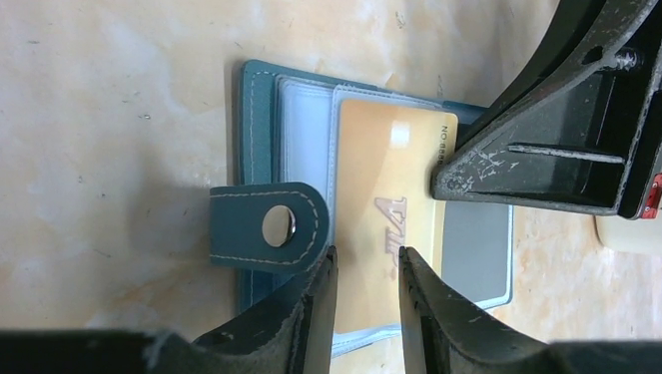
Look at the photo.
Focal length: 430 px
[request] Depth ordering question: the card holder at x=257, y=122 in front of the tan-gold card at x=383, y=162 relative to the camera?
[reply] yes
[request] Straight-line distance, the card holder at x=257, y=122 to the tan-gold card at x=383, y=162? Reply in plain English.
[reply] My estimate is 5.1 centimetres.
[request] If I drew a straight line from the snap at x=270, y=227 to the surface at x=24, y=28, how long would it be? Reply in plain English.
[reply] ~7.4 centimetres
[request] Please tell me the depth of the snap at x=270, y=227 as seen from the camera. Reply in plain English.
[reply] I'd estimate 11.7 centimetres.
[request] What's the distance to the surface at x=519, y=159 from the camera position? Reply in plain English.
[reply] 17.4 centimetres.
